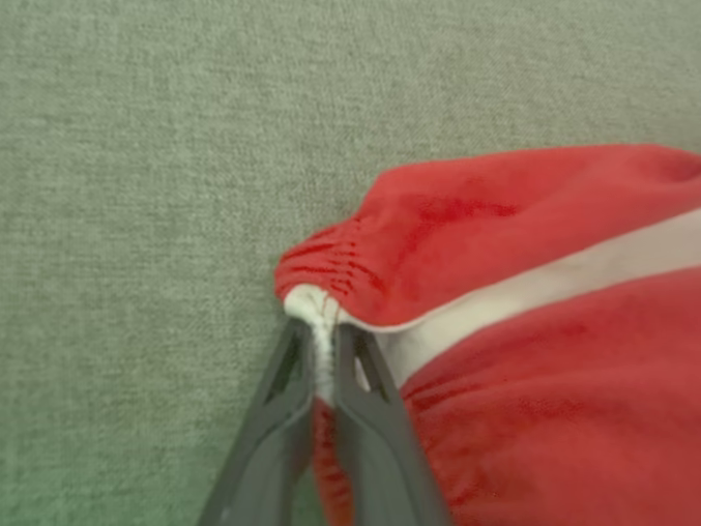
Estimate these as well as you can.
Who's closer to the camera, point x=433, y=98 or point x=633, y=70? Point x=433, y=98 is closest.
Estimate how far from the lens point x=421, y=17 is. About 153 millimeters.
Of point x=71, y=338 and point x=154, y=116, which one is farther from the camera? Point x=154, y=116 sits farther back.
